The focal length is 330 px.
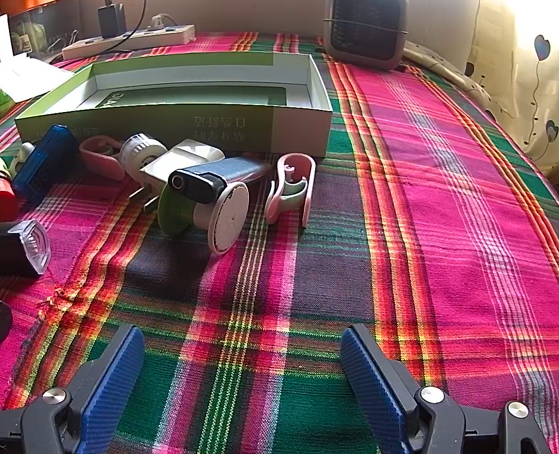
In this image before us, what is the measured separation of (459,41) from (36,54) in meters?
0.904

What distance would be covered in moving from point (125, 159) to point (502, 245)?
24.0 centimetres

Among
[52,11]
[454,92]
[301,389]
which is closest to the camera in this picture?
[301,389]

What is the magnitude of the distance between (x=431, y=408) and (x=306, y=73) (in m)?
0.322

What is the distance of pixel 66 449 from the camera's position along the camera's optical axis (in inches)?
1.88

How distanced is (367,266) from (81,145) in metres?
0.197

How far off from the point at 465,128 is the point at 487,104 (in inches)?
9.08

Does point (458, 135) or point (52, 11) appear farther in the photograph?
point (52, 11)

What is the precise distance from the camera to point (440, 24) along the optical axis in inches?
20.03

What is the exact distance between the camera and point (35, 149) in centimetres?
16.5

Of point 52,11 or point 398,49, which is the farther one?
point 52,11

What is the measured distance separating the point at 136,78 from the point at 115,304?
28.2 centimetres

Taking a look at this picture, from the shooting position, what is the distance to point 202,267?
0.145 metres

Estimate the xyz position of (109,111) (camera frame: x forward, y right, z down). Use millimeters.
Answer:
(191, -113, -81)

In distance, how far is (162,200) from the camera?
13.7cm

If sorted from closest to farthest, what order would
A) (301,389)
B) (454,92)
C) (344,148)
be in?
(301,389), (344,148), (454,92)

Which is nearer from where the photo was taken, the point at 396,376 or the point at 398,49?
the point at 396,376

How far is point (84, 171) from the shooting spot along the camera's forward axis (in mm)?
197

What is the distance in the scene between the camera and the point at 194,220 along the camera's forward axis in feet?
0.447

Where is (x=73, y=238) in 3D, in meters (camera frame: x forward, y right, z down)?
(0.151, -0.110, 0.005)

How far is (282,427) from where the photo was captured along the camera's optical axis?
97mm

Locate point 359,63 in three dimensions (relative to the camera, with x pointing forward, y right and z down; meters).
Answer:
(0.428, 0.122, -0.238)

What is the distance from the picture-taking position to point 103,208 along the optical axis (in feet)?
0.559
